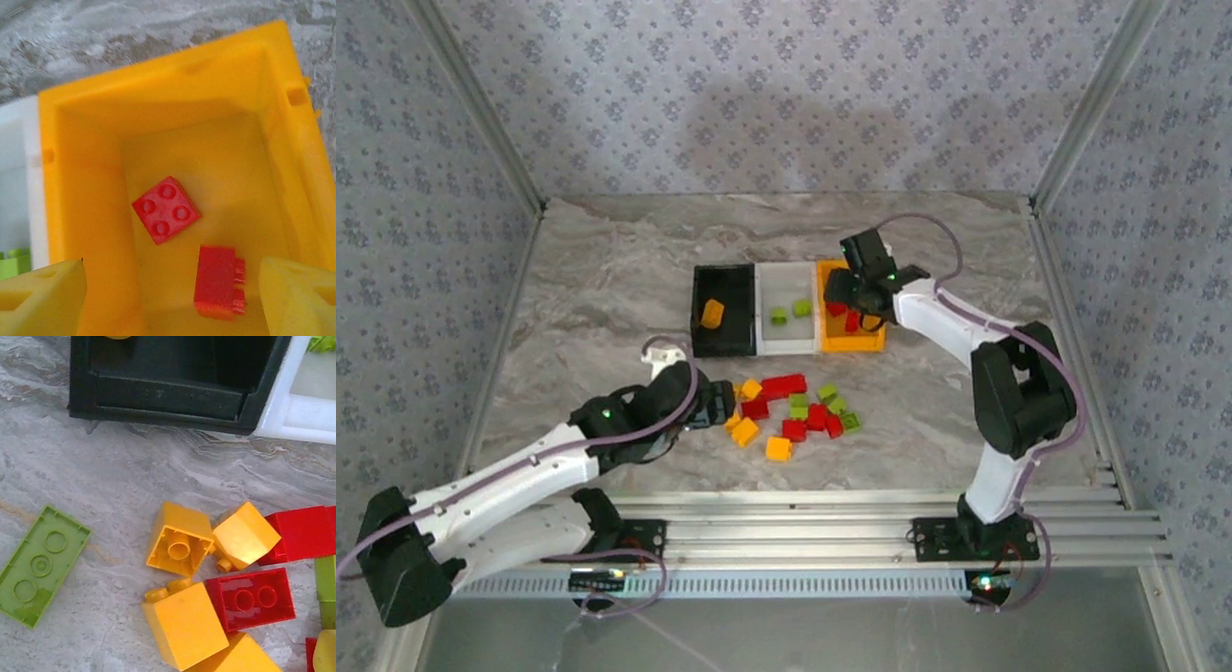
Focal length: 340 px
Is the gap between the fingertips and the black bin at pixel <156, 397> smaller than 0.4 m? True or false?
true
